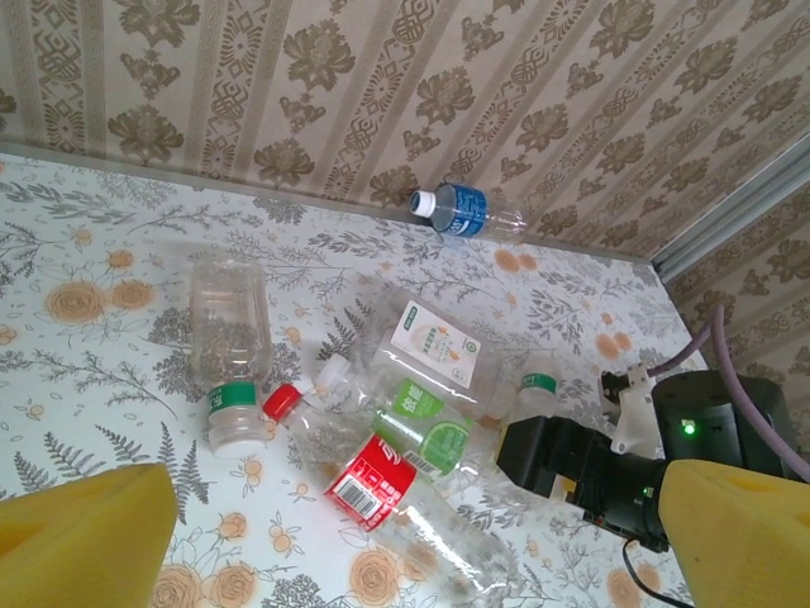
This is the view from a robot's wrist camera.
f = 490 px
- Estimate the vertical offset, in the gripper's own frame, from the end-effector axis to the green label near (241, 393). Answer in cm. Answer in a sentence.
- In the gripper's own frame, the vertical correction needed to align with the green label near (241, 393) is 14.9 centimeters down.
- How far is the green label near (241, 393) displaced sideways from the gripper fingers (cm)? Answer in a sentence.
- For the fingers to line up with the green label near (241, 393), the hand should shift 12.9 centimeters left.
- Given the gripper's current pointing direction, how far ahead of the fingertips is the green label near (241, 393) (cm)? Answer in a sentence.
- Along the gripper's pointing direction, the green label near (241, 393) lies ahead of the fingertips by 23.3 centimeters.
